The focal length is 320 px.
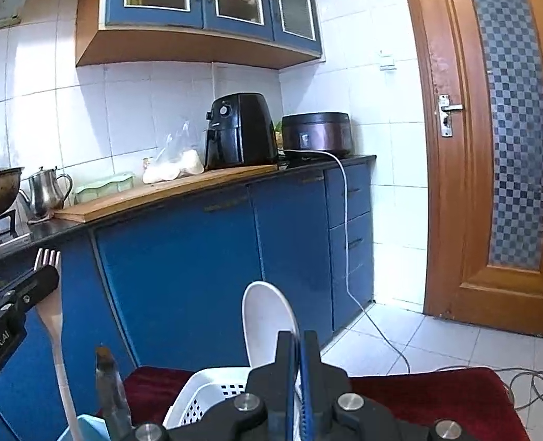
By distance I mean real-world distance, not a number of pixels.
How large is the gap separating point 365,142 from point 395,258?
59.7 centimetres

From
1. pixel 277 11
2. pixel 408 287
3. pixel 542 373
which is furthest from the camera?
pixel 408 287

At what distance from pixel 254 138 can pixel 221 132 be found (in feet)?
0.413

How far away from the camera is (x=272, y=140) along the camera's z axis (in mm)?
1197

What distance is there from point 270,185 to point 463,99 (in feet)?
2.855

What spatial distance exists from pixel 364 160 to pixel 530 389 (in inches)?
47.49

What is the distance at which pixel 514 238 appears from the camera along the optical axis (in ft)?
3.434

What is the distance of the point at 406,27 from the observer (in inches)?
45.49

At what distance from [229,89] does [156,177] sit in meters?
0.681

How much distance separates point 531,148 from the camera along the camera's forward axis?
923 millimetres

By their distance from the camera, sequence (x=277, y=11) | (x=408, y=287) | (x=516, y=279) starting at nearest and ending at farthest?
(x=516, y=279)
(x=277, y=11)
(x=408, y=287)

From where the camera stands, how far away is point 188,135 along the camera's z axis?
1089 mm

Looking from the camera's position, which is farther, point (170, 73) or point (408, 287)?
point (408, 287)

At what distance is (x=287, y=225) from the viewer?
3.440ft

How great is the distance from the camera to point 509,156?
3.265ft

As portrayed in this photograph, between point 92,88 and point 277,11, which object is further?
point 277,11

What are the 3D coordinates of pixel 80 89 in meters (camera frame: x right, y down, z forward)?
(-0.705, -0.501, 0.947)

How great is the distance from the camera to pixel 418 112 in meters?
1.246

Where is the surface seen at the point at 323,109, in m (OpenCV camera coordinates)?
(0.262, -0.585, 1.572)

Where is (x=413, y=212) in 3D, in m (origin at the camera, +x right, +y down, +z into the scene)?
(0.660, -0.050, 1.376)

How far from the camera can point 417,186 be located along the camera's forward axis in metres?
1.335

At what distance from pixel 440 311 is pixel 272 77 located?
1516 mm
